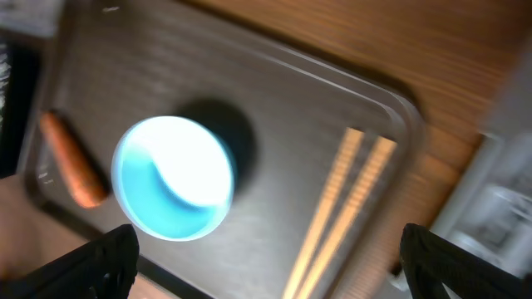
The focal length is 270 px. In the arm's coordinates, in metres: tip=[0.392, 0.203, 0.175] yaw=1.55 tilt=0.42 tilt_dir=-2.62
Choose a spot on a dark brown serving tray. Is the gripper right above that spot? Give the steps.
Dark brown serving tray: at (158, 59)
Where the gripper would land: (304, 170)
Gap right in the picture ≈ -0.160 m
Gap up in the picture ≈ 0.118 m
Picture right, in the arm's axes = (cos(yaw), sin(yaw)) = (cos(1.55), sin(1.55)) = (0.021, 1.000)
Picture up, in the arm's axes = (-sin(yaw), cos(yaw)) = (-1.000, 0.021)
Move = gap right × picture right + gap up × picture up = -0.160 × (0.021, 1.000) + 0.118 × (-1.000, 0.021) = (-0.121, -0.158) m
Target = tip + move = (0.392, 0.203) + (-0.121, -0.158) = (0.271, 0.045) m
Length of the move = √((-0.121)² + (-0.158)²) = 0.199 m
Lined up (within 0.02 m)? 0.199 ≥ 0.02, so no
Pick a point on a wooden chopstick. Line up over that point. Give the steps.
Wooden chopstick: at (350, 144)
Where the gripper would land: (304, 170)
Gap right in the picture ≈ 0.043 m
Gap up in the picture ≈ 0.027 m
Picture right, in the arm's axes = (cos(yaw), sin(yaw)) = (cos(1.55), sin(1.55)) = (0.021, 1.000)
Picture up, in the arm's axes = (-sin(yaw), cos(yaw)) = (-1.000, 0.021)
Move = gap right × picture right + gap up × picture up = 0.043 × (0.021, 1.000) + 0.027 × (-1.000, 0.021) = (-0.026, 0.044) m
Target = tip + move = (0.392, 0.203) + (-0.026, 0.044) = (0.366, 0.247) m
Length of the move = √((-0.026)² + 0.044²) = 0.051 m
Lined up before moving (within 0.02 m)? 0.051 ≥ 0.02, so no
